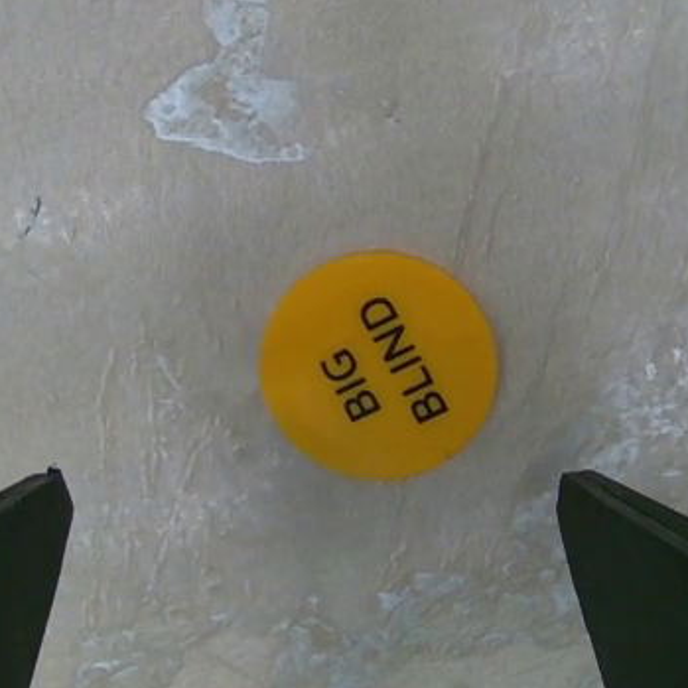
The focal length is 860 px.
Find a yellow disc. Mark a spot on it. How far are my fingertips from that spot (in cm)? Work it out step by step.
Where the fingertips would meet: at (313, 486), depth ≈ 14.6 cm
Yellow disc: at (377, 353), depth ≈ 17.7 cm
Forward = object depth − fingertip depth = 17.7 − 14.6 = 3.1 cm
Right of the fingertips ≈ 1.3 cm
Down from the fingertips ≈ -2.0 cm
Distance = √(forward² + right² + down²) = √(3.1² + 1.3² + (-2.0)²) = 3.9 cm
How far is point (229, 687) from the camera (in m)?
0.200
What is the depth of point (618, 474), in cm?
18.0
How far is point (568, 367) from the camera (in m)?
0.177
